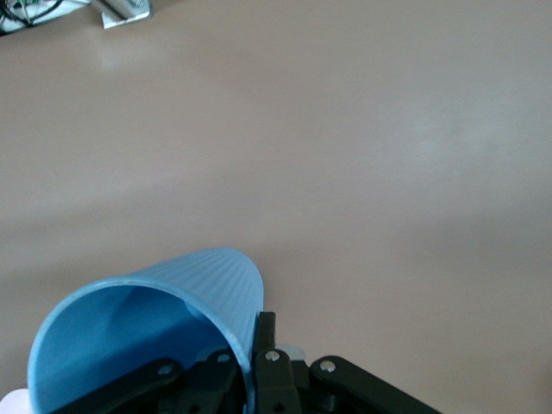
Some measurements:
What's the range from the camera to point (303, 204)? Roughly is fine. -> 20 in.
What's the range from the camera to point (25, 187)? Roughly is fine. -> 23 in.
What's the range from the camera to point (168, 133)? Roughly is fine. -> 21 in.
What's the range from the camera to point (350, 243)? Roughly is fine. -> 19 in.
What's the range from the camera to point (489, 205)? Roughly is fine. -> 18 in.
What's the range from the camera to point (357, 147)? Roughly is fine. -> 19 in.
What's the 3D distance point (303, 204) to point (350, 243)? Roughly is fine. -> 4 in.
